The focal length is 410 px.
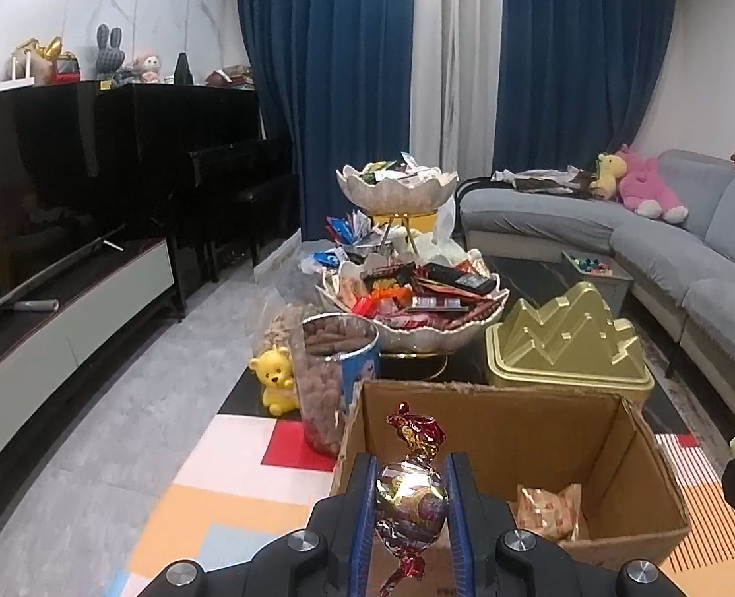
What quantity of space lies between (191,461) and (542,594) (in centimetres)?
48.1

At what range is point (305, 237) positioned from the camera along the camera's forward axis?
2.774m

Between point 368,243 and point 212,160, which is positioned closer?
point 368,243

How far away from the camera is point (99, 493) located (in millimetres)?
828

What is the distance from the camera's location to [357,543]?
7.6 centimetres

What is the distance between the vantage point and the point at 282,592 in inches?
2.27

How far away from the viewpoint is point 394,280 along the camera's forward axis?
660 mm

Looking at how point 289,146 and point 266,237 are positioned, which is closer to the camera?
point 266,237

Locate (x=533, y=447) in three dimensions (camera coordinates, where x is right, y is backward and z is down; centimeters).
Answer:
(14.8, -32.3, 13.1)

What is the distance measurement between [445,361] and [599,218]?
1.589m

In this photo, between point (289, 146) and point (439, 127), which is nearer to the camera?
point (439, 127)

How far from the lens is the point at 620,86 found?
2083 mm

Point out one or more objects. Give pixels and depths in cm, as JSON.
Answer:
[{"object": "nut jar", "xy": [336, 375], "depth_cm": 39.7}, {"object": "foil-wrapped candy", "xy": [411, 496], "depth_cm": 9.9}, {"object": "gold tin", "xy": [567, 342], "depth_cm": 40.3}, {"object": "snack packet", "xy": [550, 510], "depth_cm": 28.7}, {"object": "yellow bear", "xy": [277, 378], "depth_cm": 50.1}, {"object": "open cardboard box", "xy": [645, 440], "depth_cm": 24.7}]

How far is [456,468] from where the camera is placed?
0.336 feet

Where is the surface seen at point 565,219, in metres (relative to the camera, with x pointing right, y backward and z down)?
(0.924, -1.752, -0.403)

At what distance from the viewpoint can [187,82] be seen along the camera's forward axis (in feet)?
5.844

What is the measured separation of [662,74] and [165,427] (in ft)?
11.447

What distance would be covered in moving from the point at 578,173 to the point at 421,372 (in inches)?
79.40
